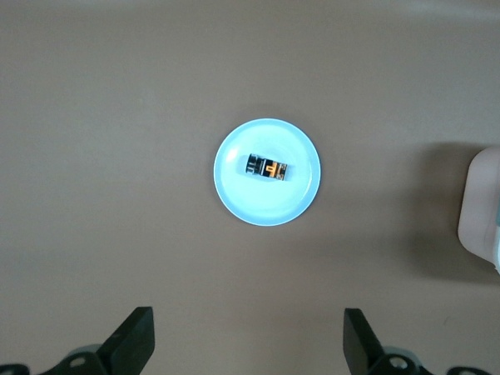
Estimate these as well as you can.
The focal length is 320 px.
<question>You're looking through the wrist camera. How would you move to aim straight at the light blue plate at (x=264, y=202) in millimetres? Tell me briefly.</question>
<answer>3 mm to the right and 28 mm up, then it's aligned.</answer>
<question>With 200 mm more along my pointing direction, would I still be short of the light blue plate at (x=264, y=202)?</question>
<answer>yes</answer>
